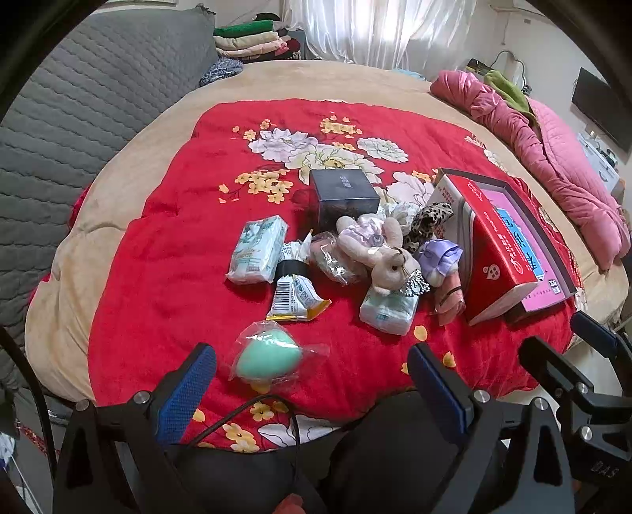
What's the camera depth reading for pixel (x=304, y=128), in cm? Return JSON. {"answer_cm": 48.4}
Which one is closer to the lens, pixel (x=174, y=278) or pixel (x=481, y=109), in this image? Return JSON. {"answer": "pixel (x=174, y=278)"}
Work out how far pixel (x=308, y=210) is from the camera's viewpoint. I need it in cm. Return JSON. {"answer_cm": 33.6}
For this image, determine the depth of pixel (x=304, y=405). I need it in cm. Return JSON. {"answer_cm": 21.1}
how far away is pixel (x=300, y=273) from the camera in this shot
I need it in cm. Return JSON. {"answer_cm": 25.1}
